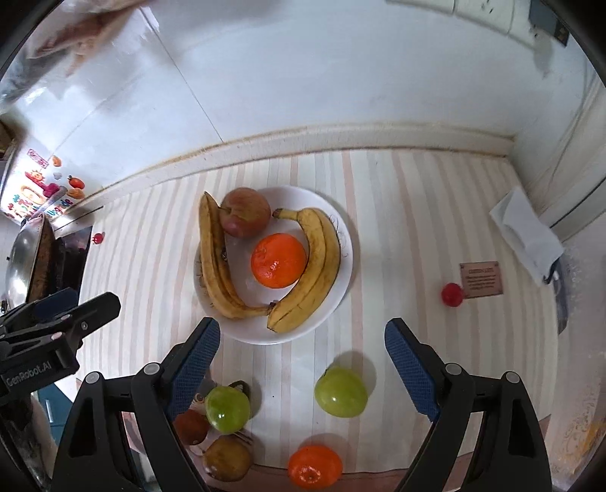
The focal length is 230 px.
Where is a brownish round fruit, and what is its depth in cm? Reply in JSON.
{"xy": [245, 214], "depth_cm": 26.6}
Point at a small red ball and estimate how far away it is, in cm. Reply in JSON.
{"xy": [453, 296], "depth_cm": 23.5}
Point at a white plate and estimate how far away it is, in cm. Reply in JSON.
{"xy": [251, 330], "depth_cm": 26.4}
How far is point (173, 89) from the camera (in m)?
0.235
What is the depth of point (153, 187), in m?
0.426
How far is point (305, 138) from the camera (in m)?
0.341
